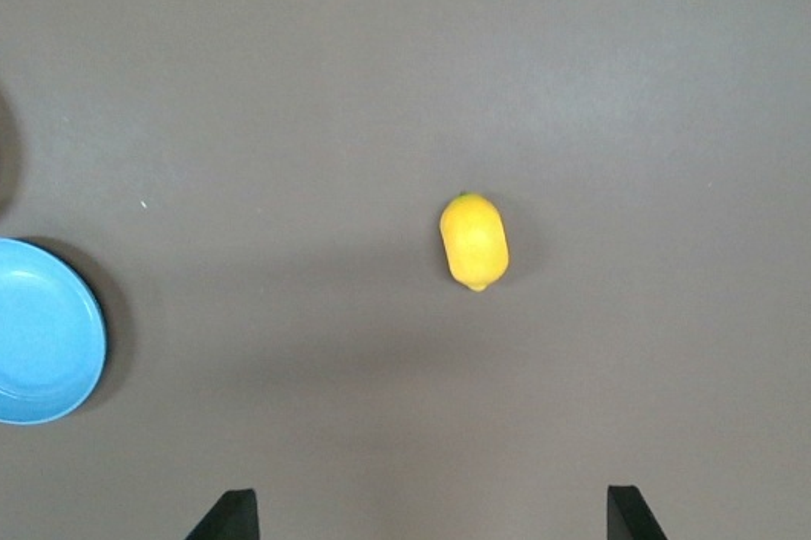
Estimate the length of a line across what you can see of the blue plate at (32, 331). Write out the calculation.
Real span ≈ 18.2 cm
Opposite edges: (43, 250), (43, 422)
Apparent span = 422 - 250 = 172 px
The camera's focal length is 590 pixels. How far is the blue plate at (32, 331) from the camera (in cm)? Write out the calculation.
Distance = focal length * real span / apparent span = 590 * 18.2 / 172 = 62.4 cm
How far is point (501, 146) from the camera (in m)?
0.566
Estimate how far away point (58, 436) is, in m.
0.652
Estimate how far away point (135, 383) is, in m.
0.635
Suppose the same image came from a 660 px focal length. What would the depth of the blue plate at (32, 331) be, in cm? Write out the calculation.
Distance = focal length * real span / apparent span = 660 * 18.2 / 172 = 69.8 cm
